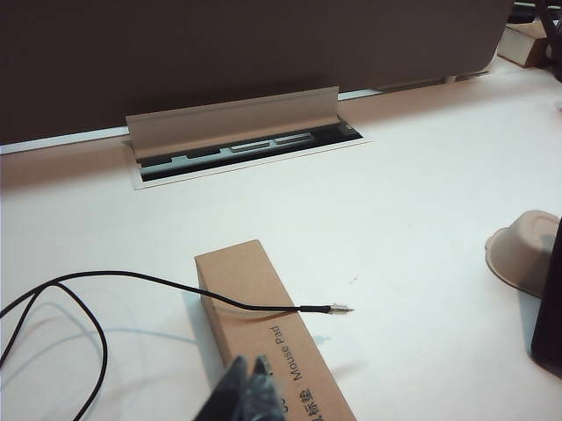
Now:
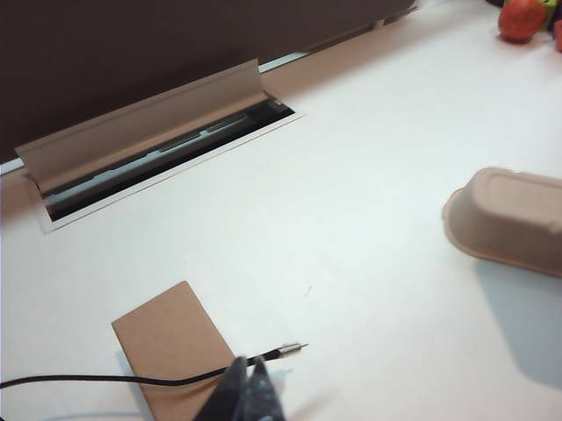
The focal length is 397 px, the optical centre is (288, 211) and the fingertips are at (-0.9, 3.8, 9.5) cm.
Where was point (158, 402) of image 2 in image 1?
[226, 320]
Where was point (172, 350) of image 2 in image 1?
[242, 285]
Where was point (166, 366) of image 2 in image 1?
[236, 295]
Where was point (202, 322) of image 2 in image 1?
[269, 271]
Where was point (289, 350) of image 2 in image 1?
[339, 309]
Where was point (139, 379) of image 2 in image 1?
[214, 295]
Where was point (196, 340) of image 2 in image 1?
[262, 282]
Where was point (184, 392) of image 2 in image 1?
[248, 318]
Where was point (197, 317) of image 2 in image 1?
[265, 267]
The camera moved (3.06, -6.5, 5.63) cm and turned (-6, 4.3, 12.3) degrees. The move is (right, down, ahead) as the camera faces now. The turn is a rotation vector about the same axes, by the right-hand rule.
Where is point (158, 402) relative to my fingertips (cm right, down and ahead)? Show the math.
Match in image 1: (226, 320)
Lens distortion: small
Without the rotation = (226, 320) rotated by (6, -4.3, -12.3) degrees = (217, 291)
Parallax in y = 291 - 402 = -111 px
Pixels from centre = 291 - 211 = 80 px
Depth = (focal length × move down - pixels from centre × move ahead) / parallax = (397 × (-6.5) - 80 × 5.63) / (-111) = (-2580.5 - 450.4) / (-111) = -3030.9 / (-111) = 27.3 cm
Right of the camera = (x - centre x) × depth / focal length = (158 - 288) × 27.3 / 397 = -8.9 cm
Down from the camera = (y - centre y) × depth / focal length = (402 - 211) × 27.3 / 397 = 13.1 cm
Offset = (right, down, depth) - fingertips = (-8.9, 13.1, 27.3) - (-0.9, 3.8, 9.5) = (-8.0, 9.3, 17.8) cm
If I closed now, would that point be between the fingertips? no
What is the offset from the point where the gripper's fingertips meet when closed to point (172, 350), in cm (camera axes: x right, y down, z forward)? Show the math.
Match in image 1: (242, 285)
Lens distortion: small
Without the rotation = (242, 285) rotated by (6, -4.3, -12.3) degrees = (225, 255)
Parallax in y = 255 - 350 = -95 px
Pixels from centre = 255 - 211 = 44 px
Depth = (focal length × move down - pixels from centre × move ahead) / parallax = (397 × (-6.5) - 44 × 5.63) / (-95) = (-2580.5 - 247.72) / (-95) = -2828.22 / (-95) = 29.8 cm
Right of the camera = (x - centre x) × depth / focal length = (172 - 288) × 29.8 / 397 = -8.7 cm
Down from the camera = (y - centre y) × depth / focal length = (350 - 211) × 29.8 / 397 = 10.4 cm
Offset = (right, down, depth) - fingertips = (-8.7, 10.4, 29.8) - (-0.9, 3.8, 9.5) = (-7.8, 6.6, 20.3) cm
If I closed now, would that point be between the fingertips? no
